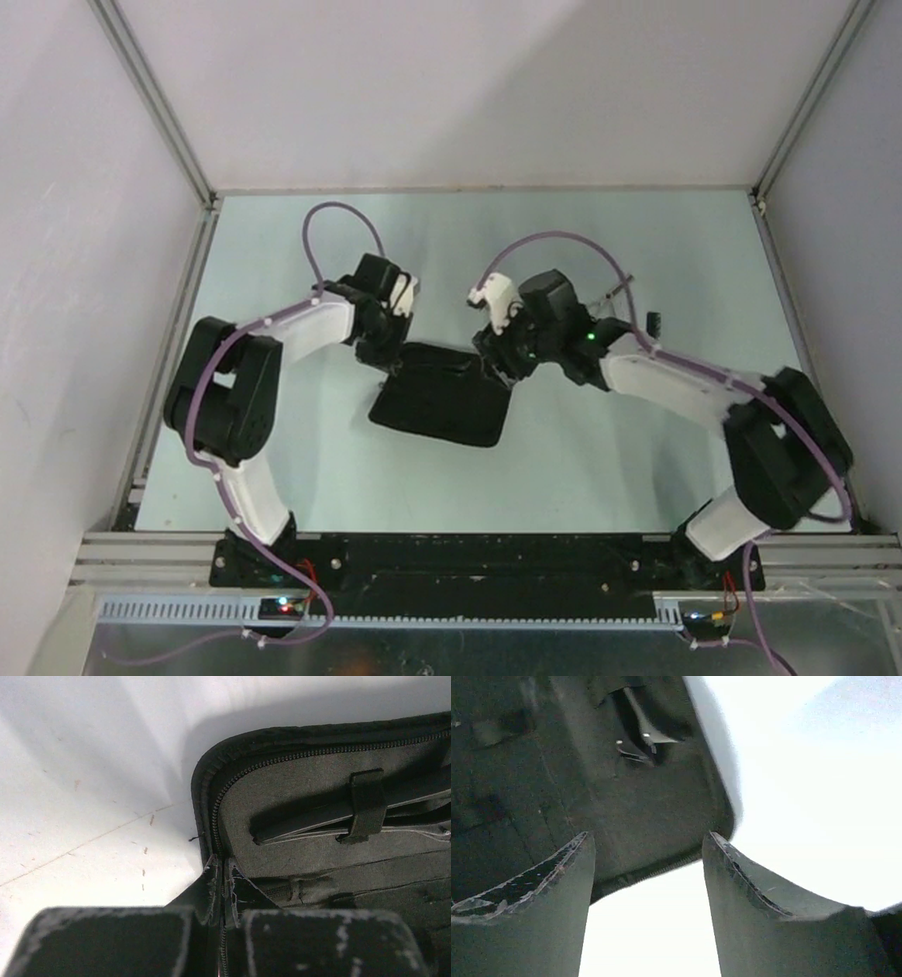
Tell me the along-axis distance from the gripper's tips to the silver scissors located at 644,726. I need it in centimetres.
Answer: 9.8
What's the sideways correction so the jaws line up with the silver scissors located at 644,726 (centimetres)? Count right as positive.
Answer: -0.3
